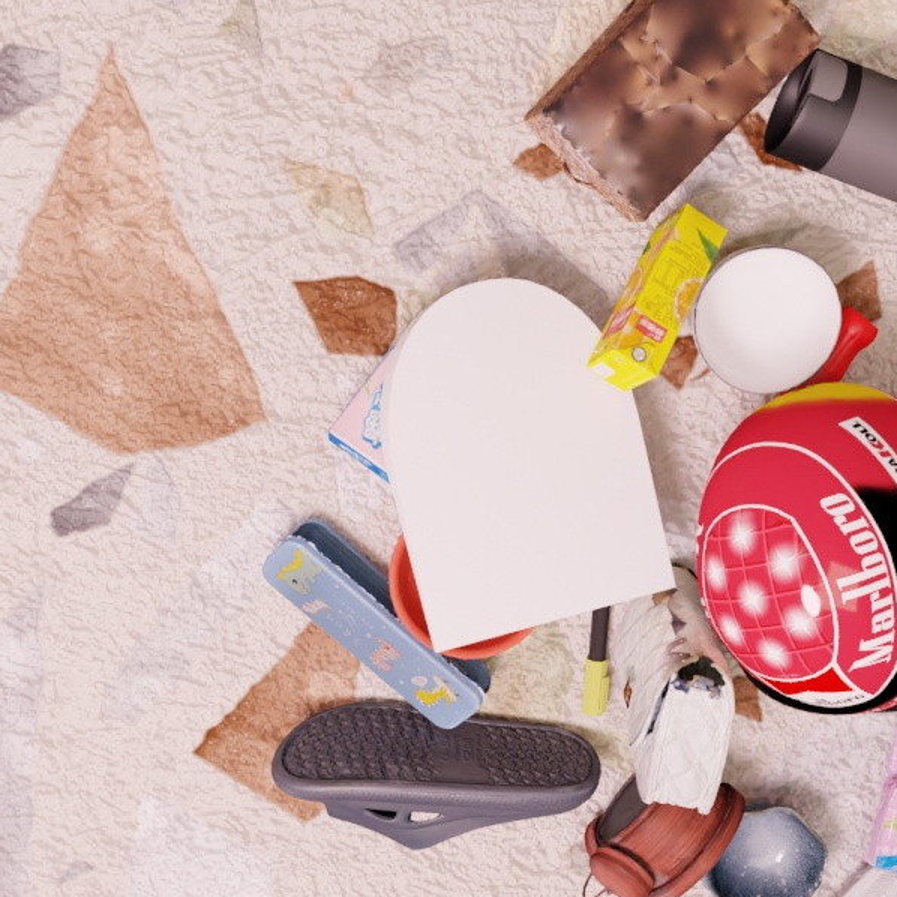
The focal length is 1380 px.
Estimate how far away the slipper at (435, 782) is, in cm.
113.9
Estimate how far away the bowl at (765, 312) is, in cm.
106.4
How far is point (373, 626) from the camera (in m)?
1.077
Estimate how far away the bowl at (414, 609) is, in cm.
110.5
